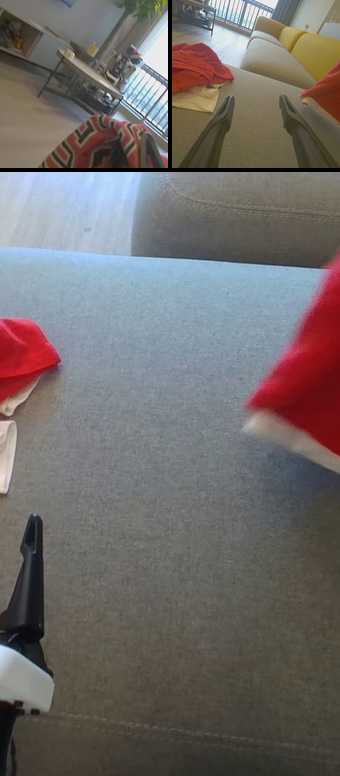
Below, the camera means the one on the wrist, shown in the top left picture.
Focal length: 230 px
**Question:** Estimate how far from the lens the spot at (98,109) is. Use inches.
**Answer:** The spot at (98,109) sits about 111 in away.

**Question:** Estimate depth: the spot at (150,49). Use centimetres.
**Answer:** It's 374 cm away.

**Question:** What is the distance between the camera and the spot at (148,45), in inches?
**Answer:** I'd estimate 146 in.

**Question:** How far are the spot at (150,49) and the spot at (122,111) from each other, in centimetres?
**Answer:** Straight line: 111 cm.

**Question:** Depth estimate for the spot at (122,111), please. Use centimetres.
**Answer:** Roughly 383 cm.

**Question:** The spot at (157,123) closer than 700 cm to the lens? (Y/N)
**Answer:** Y.

